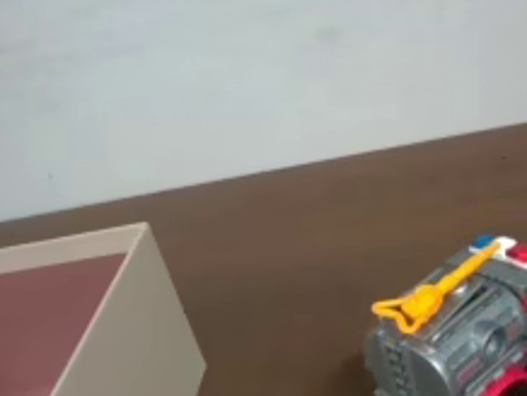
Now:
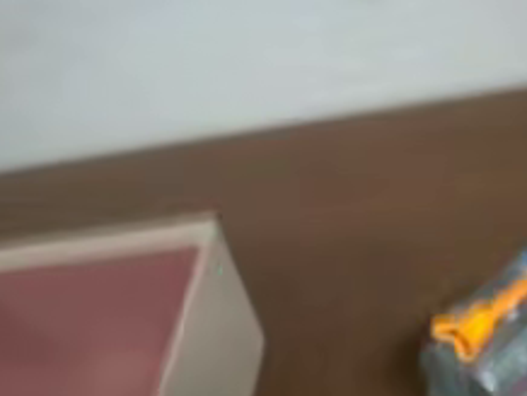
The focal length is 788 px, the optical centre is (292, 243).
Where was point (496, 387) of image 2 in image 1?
[445, 367]
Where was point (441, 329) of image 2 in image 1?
[381, 306]
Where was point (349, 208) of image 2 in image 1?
[304, 244]
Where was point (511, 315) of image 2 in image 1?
[459, 290]
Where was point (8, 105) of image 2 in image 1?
out of view
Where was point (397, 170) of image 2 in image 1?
[355, 208]
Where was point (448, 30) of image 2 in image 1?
[405, 74]
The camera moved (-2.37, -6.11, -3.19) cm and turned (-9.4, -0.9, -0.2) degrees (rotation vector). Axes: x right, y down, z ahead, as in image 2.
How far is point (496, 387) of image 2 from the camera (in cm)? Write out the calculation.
Match in image 1: (445, 367)
Lens distortion: small
With the camera's turn undone = (445, 367) rotated by (9.4, 0.9, 0.2) degrees = (456, 237)
Shift in y = 237 − 387 = -150 px
Pixels from centre = 237 − 243 = -6 px
Depth = (focal length × move down − pixels from centre × move ahead) / shift = (788 × (-6.11) − (-6) × (-3.19)) / (-150) = (-4814.68 − 19.14) / (-150) = -4833.82 / (-150) = 32.2 cm
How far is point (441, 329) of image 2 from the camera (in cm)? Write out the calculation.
Match in image 1: (381, 306)
Lens distortion: small
With the camera's turn undone = (381, 306) rotated by (9.4, 0.9, 0.2) degrees = (394, 177)
Shift in y = 177 − 329 = -152 px
Pixels from centre = 177 − 243 = -66 px
Depth = (focal length × move down − pixels from centre × move ahead) / shift = (788 × (-6.11) − (-66) × (-3.19)) / (-152) = (-4814.68 − 210.54) / (-152) = -5025.22 / (-152) = 33.1 cm
